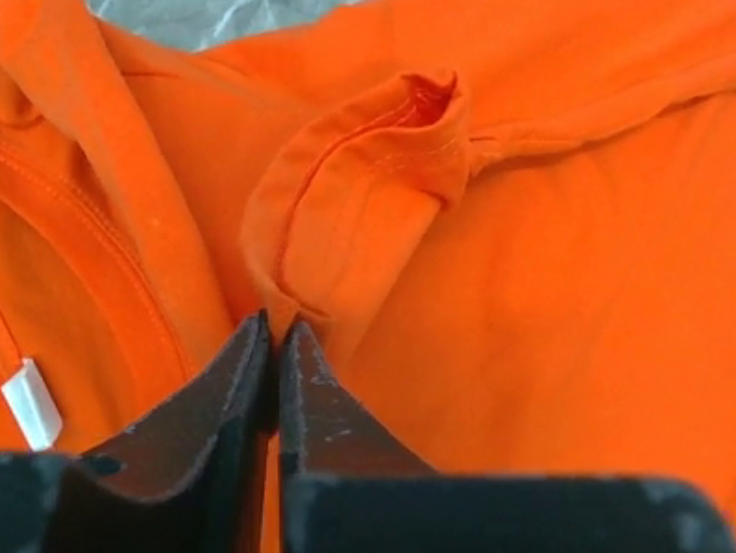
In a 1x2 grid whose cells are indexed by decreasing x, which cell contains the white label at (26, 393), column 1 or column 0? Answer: column 1
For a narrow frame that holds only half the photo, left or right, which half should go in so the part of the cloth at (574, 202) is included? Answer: right
